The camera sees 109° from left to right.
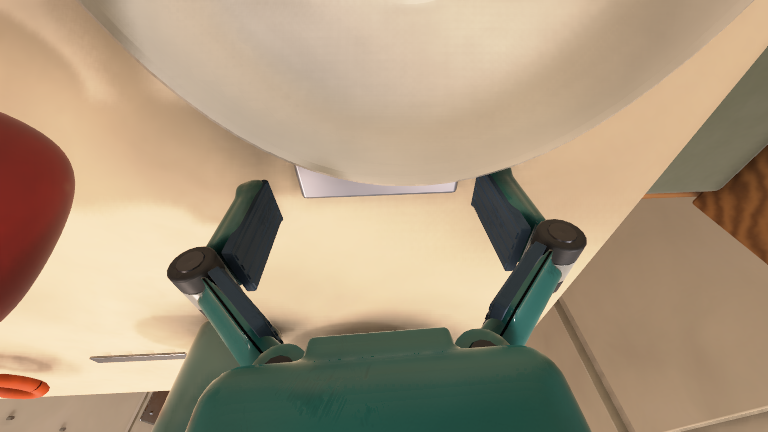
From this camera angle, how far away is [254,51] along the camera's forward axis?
97 millimetres

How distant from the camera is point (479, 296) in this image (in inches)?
10.34

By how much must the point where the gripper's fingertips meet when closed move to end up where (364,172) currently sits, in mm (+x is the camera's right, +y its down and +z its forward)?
(-3, -4, -30)

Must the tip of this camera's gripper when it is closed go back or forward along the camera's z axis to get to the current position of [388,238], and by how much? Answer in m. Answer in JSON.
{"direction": "forward", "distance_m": 0.064}

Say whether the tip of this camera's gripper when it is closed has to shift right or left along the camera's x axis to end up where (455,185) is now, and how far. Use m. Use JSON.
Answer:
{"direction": "right", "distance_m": 0.045}

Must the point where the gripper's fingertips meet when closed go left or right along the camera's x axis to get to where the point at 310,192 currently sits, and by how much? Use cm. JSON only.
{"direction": "left", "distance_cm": 3.7}

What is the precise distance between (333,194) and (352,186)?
12 mm

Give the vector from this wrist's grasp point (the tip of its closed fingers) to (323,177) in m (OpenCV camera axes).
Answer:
(-0.028, -0.009, 0.014)

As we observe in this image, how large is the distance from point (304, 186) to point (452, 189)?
83 millimetres

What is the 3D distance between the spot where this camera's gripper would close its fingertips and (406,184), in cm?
3.1

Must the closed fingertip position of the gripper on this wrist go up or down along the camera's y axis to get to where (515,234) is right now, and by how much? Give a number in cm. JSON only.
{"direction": "down", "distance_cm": 1.9}

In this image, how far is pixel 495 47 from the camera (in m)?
0.105

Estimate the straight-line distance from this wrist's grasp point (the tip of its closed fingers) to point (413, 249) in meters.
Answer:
0.087

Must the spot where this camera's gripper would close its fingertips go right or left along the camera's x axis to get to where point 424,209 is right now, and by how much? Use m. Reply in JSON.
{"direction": "right", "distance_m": 0.031}

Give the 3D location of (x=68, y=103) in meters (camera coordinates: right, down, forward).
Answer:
(-0.143, -0.051, 0.126)

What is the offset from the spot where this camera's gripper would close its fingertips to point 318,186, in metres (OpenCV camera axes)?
(-0.032, -0.004, 0.019)

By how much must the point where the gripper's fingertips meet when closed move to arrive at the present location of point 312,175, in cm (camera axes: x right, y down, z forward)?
(-3.4, -1.0, 1.3)

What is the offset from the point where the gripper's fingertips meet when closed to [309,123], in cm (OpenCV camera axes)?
(-2.4, -2.2, -3.1)

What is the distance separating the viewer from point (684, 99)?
136 mm
